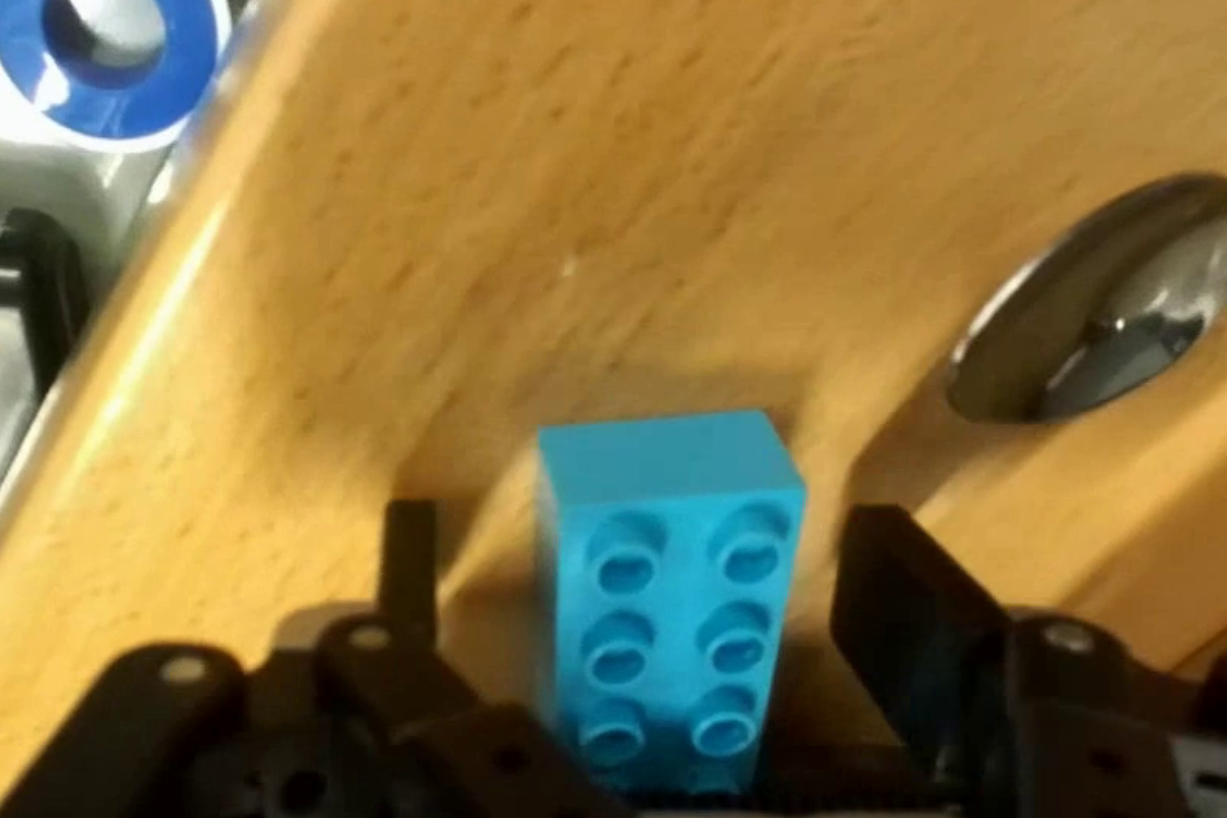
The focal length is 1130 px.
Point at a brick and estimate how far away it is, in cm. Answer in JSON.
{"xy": [672, 621], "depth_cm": 15.1}
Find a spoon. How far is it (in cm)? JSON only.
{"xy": [1122, 303], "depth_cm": 14.1}
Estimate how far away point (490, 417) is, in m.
0.156
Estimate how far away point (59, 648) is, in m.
0.173
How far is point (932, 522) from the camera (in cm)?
17.6
